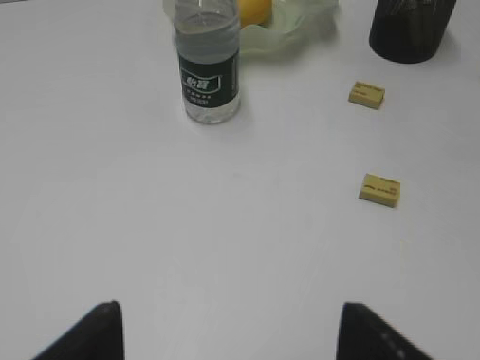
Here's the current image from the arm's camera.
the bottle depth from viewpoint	430 millimeters.
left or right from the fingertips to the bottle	Left.
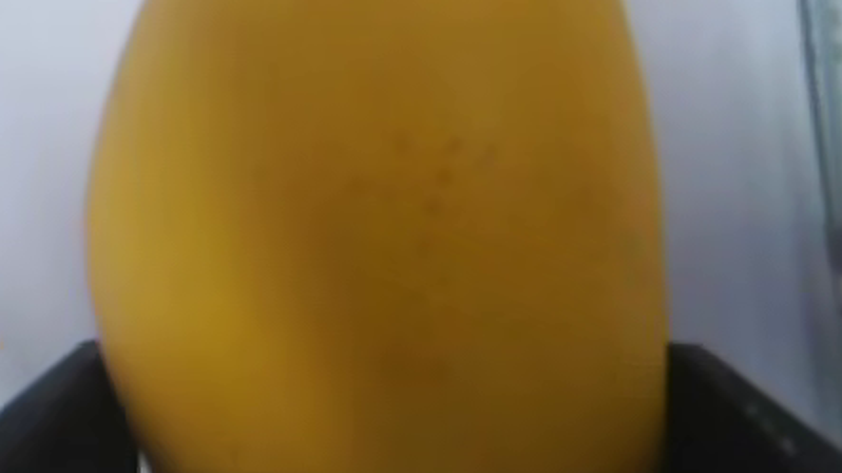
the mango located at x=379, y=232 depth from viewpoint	81 millimeters.
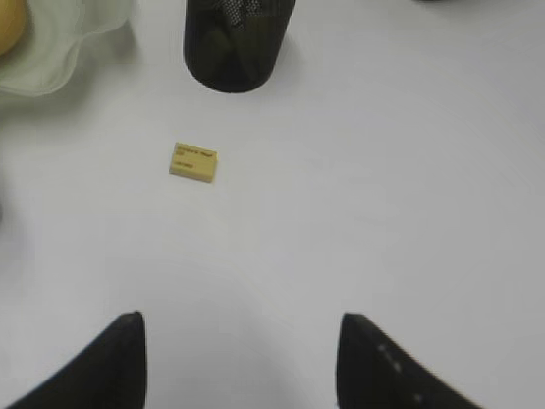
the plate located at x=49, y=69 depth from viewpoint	338 millimeters.
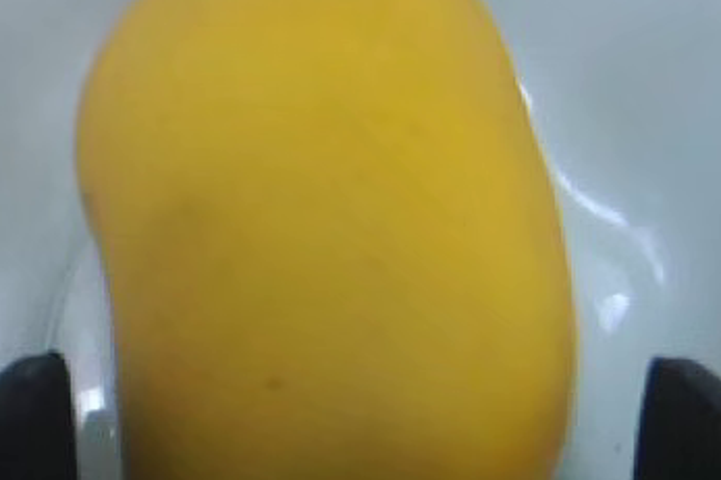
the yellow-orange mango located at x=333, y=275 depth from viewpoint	113 millimeters.
